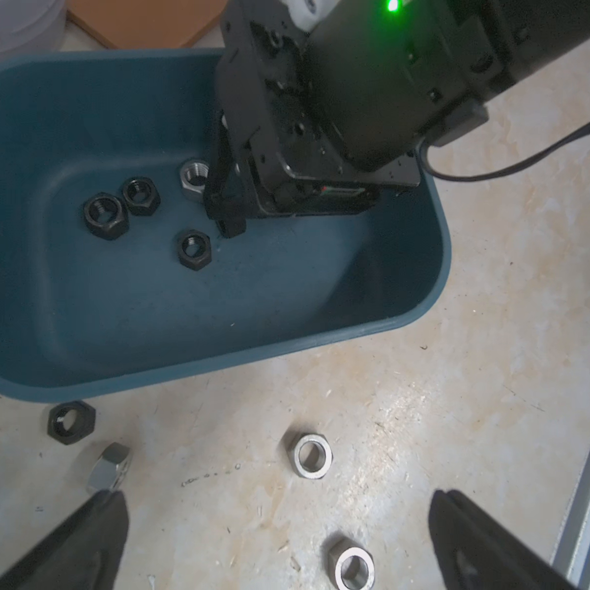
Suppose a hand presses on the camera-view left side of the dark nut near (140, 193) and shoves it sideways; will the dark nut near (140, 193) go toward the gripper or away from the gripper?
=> toward the gripper
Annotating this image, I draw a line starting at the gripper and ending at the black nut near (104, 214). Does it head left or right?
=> left
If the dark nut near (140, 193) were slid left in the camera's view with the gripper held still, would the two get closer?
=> no
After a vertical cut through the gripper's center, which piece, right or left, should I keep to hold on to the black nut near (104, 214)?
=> left
